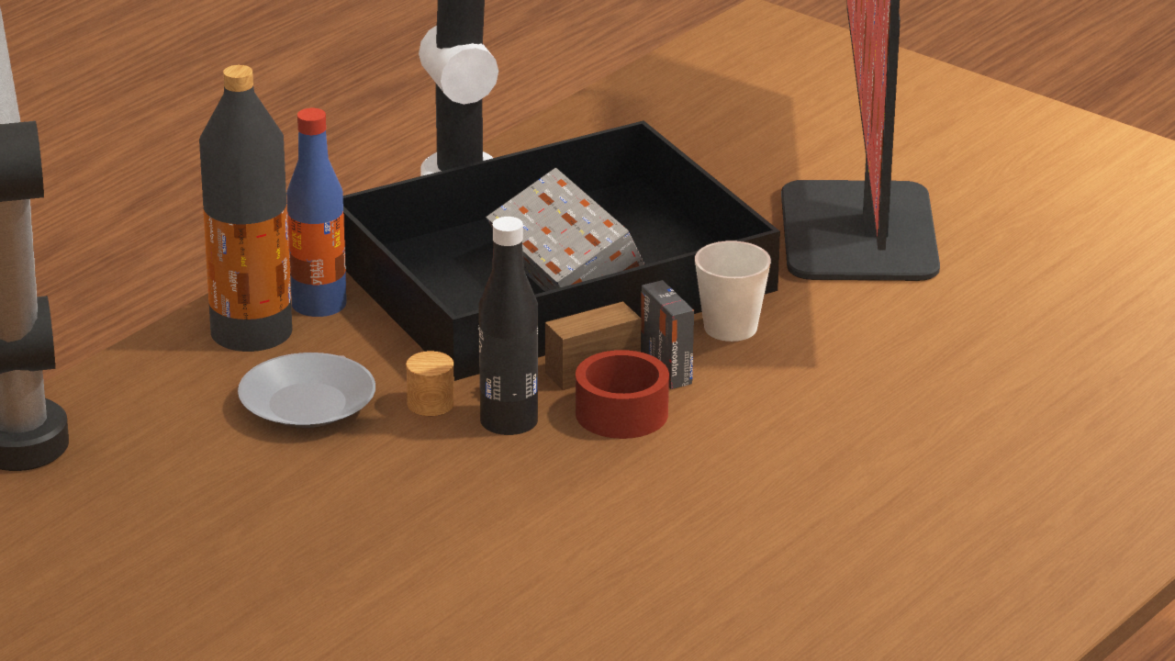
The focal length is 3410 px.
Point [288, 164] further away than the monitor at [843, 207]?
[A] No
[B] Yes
B

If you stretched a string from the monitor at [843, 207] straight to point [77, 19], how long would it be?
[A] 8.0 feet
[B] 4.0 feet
A

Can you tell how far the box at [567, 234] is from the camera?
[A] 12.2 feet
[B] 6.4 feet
A

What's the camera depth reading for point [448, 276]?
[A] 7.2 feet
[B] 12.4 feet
B

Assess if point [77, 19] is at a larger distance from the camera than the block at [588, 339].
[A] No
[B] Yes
B

